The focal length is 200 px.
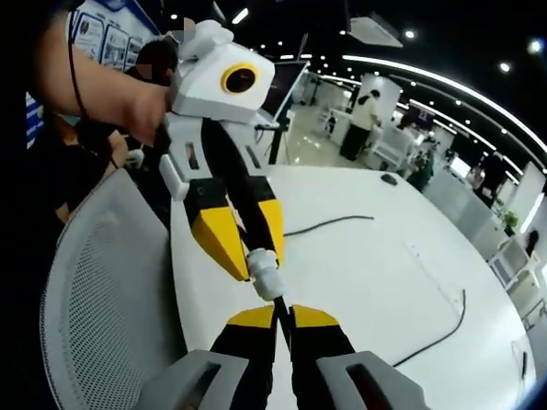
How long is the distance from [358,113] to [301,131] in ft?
5.458

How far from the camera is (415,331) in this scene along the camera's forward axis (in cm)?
25.0

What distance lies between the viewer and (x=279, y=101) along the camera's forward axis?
0.580 meters

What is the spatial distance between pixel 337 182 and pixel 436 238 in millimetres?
466

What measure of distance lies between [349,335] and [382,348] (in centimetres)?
7.4

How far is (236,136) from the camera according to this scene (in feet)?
0.491

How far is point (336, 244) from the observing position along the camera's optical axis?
0.424 metres

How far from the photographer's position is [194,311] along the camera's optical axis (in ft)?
0.788

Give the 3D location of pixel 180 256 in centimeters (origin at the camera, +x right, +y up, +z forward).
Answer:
(-16.7, -9.0, 31.3)

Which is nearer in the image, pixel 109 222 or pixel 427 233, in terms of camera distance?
pixel 109 222

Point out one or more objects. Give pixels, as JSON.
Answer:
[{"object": "black cable", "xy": [283, 308]}]

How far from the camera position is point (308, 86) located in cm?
504.3

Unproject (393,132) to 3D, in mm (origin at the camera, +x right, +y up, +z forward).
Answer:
(1788, 1097, 2363)

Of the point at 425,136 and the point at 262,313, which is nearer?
the point at 262,313

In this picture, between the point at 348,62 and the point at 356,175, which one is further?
the point at 348,62

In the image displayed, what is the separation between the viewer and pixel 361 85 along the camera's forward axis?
15.340ft

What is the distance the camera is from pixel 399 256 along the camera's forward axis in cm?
43.0

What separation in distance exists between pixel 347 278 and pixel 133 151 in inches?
46.06
